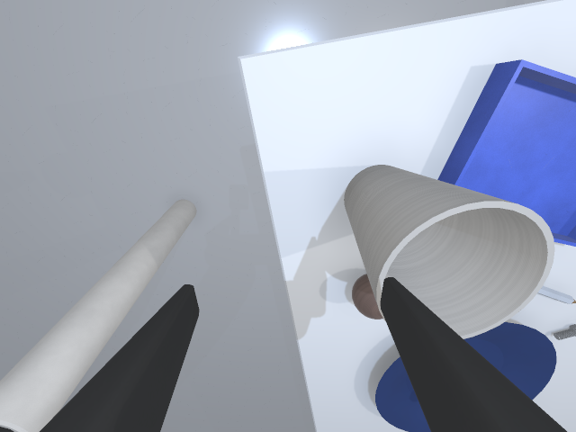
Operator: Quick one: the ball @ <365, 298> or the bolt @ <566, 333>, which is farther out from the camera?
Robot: the bolt
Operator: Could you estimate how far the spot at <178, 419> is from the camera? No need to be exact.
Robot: roughly 1.58 m
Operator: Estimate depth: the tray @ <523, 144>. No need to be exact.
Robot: roughly 0.21 m
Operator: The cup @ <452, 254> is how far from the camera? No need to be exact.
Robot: roughly 0.17 m
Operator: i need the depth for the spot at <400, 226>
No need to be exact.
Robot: roughly 0.12 m
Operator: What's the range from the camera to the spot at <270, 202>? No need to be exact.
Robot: roughly 0.22 m
